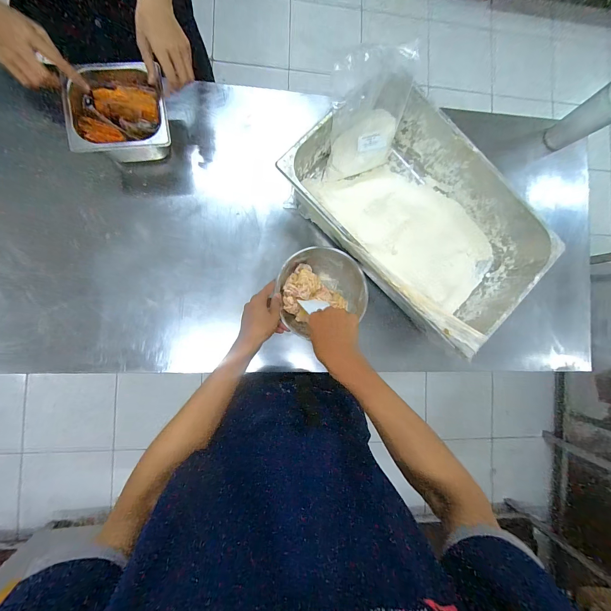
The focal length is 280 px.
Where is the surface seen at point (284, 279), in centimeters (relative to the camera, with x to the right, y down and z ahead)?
(-4.5, -5.7, 61.6)

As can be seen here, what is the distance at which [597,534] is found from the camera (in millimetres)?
1395

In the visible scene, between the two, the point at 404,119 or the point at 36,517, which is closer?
the point at 404,119

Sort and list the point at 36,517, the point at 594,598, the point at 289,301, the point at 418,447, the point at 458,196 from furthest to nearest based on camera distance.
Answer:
the point at 36,517, the point at 594,598, the point at 458,196, the point at 289,301, the point at 418,447

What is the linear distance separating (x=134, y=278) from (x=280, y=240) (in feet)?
1.091

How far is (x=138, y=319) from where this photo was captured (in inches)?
24.53

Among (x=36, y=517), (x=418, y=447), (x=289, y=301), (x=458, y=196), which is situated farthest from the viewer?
(x=36, y=517)

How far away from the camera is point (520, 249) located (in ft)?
2.160

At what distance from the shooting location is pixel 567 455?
1.575m

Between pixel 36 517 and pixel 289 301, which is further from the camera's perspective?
pixel 36 517

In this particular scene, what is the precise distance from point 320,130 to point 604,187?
7.819ft

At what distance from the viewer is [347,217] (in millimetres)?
654

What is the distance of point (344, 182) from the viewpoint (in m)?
0.686

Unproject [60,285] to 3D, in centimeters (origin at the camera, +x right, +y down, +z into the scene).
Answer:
(-52.9, -4.3, 61.3)

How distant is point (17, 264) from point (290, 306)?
0.583 meters

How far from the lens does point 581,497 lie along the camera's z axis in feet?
4.892

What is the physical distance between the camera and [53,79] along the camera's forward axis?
17.80 inches

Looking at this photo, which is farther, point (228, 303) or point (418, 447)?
point (228, 303)

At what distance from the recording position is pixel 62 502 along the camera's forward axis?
1650 mm

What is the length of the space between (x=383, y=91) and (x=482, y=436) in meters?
1.889

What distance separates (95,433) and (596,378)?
3.045m

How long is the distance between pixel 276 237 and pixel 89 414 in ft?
5.690

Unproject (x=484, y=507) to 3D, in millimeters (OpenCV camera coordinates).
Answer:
(228, 257, 360)
